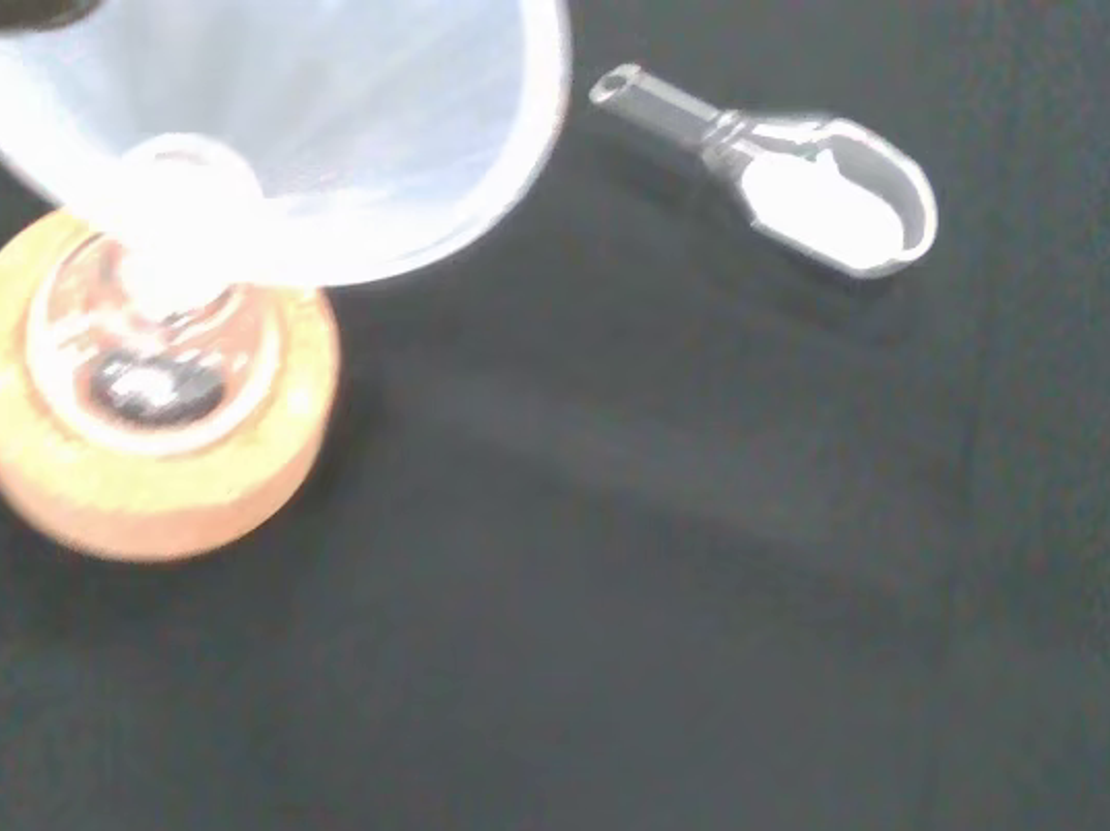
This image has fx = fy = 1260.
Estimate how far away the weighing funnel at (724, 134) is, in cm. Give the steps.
Actual span ≈ 11.0 cm
Edge pixels: (608, 74), (932, 243)
Span in pixels = √((932 - 608)² + (243 - 74)²) = 365 px
Depth = focal length × actual span / span in pixels = 1260 × 11.0 / 365 = 38.0 cm
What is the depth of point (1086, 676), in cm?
35.3
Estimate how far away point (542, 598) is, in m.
0.316
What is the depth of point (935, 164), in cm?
40.4
